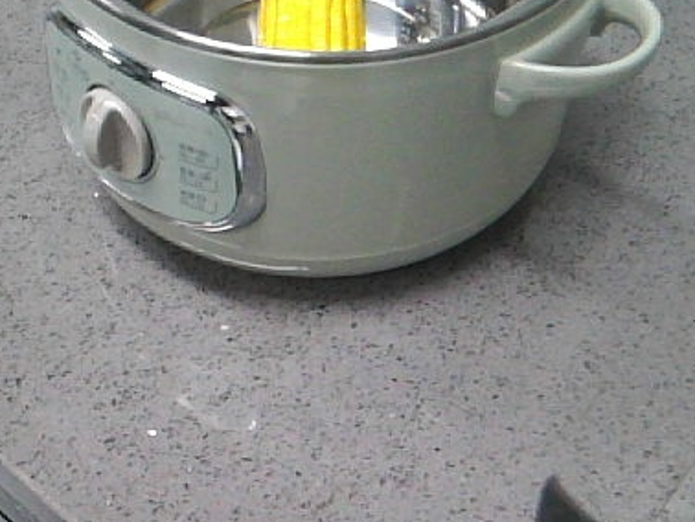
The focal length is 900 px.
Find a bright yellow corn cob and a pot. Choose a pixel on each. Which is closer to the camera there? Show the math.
Bright yellow corn cob: at (311, 0), depth ≈ 40.4 cm
Pot: at (274, 160), depth ≈ 35.0 cm
Depths: 35.0 < 40.4
Answer: pot
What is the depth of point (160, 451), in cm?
37.6
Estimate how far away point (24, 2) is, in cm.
57.5
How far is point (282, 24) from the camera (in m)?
0.398
